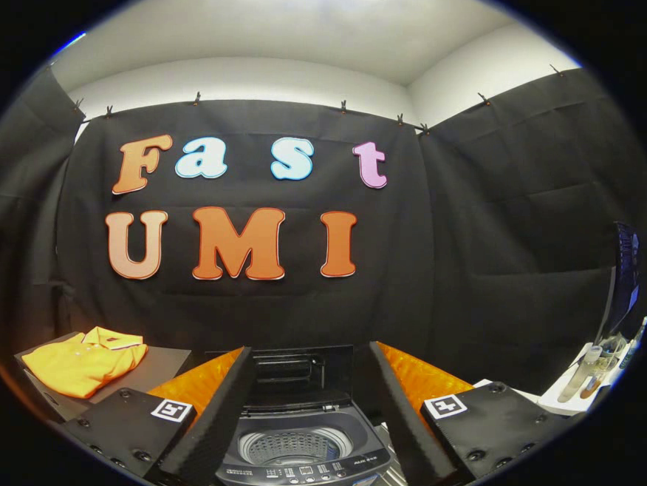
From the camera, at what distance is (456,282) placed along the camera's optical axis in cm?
103.4

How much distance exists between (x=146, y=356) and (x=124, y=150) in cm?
103.5

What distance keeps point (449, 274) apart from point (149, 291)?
1.386 metres

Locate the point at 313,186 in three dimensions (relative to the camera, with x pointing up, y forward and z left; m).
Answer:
(0.284, 1.011, 0.042)

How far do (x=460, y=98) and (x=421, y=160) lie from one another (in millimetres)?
675

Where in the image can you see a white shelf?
(560, 407)

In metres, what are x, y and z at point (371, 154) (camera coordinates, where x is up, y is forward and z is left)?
(0.513, 1.121, -0.250)

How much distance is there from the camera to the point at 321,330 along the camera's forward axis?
3.167 ft

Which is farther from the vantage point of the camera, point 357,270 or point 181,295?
point 357,270

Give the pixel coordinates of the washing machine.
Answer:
(302,461)

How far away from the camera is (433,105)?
131.6cm

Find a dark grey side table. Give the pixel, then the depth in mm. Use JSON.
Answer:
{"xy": [167, 361], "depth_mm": 391}

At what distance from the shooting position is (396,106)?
1.415 meters

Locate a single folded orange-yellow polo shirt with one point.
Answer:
(82, 361)

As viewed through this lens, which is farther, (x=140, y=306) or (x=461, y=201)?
(x=461, y=201)

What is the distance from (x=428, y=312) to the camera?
1.140 metres

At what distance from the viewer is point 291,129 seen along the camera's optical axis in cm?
100.8

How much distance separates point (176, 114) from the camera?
83.2cm

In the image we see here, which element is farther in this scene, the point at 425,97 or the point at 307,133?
the point at 425,97

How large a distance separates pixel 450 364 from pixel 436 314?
1.115 feet

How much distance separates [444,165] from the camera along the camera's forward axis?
3.632ft

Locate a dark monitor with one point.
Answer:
[622, 280]
